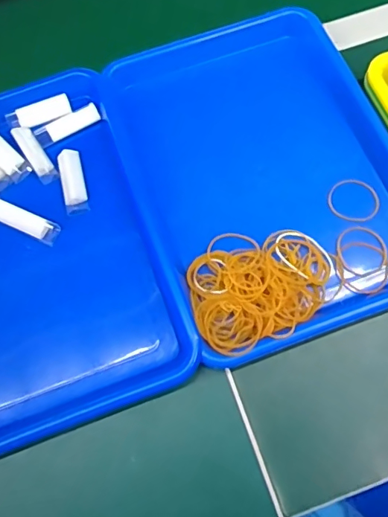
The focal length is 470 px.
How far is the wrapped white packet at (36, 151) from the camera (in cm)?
47.9
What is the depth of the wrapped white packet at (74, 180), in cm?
46.9
